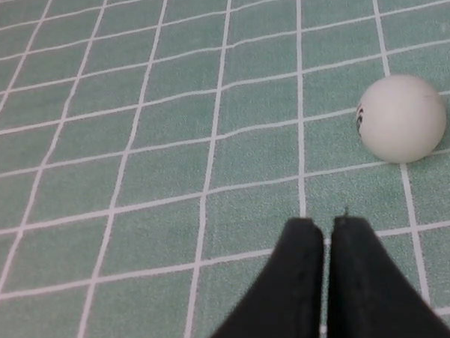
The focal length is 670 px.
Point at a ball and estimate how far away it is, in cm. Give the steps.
Position in the image: (399, 114)
Edges: (356, 119), (445, 119)
Apparent span = 445 − 356 = 89 px
Actual span ≈ 4.0 cm
Depth = focal length × actual span / apparent span = 670 × 4.0 / 89 = 30.1 cm
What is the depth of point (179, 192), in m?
0.326
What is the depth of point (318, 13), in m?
0.407
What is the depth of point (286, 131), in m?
0.340
